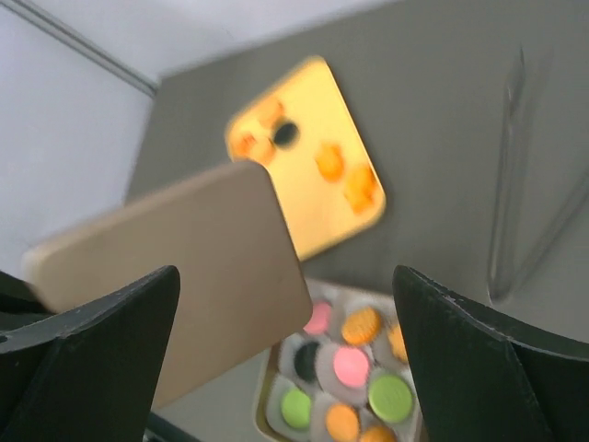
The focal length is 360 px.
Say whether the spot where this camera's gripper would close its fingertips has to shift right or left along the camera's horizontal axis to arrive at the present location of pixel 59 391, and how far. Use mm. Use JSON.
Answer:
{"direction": "left", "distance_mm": 44}

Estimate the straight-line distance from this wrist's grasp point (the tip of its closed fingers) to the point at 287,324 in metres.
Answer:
0.21

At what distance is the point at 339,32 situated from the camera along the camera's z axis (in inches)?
23.27

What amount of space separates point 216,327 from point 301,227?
0.810ft

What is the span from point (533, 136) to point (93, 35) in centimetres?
88.3

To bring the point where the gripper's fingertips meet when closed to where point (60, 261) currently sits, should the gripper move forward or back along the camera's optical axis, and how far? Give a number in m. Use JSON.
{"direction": "forward", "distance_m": 0.092}

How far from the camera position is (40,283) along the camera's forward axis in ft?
0.79

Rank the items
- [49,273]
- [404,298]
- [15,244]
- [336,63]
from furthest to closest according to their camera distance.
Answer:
1. [15,244]
2. [336,63]
3. [49,273]
4. [404,298]

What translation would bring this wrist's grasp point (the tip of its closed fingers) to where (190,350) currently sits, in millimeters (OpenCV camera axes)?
(-82, 85, 149)

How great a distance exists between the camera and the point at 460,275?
0.39 m

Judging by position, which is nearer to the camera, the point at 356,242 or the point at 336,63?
the point at 356,242

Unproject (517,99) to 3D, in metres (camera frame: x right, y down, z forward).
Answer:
(0.253, -0.141, 0.404)

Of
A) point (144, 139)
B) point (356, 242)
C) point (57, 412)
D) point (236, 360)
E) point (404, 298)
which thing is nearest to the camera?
point (57, 412)

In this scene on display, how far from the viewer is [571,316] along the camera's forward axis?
0.33 meters

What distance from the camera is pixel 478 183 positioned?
0.40 m

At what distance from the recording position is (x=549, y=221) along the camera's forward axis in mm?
355

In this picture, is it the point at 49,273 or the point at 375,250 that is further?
the point at 375,250

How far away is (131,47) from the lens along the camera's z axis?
817mm

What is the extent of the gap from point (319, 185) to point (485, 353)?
0.46m

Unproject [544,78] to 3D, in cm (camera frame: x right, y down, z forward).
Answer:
(27.7, -16.1, 39.4)

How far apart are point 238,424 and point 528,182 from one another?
1.554 ft

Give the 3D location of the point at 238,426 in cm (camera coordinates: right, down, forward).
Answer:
(-7.7, 28.2, 49.8)

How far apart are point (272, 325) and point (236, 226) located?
0.11 m

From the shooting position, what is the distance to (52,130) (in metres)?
0.78

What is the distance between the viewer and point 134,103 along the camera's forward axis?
92.5 cm

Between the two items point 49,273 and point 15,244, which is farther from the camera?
point 15,244

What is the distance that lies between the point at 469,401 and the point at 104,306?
0.10 metres
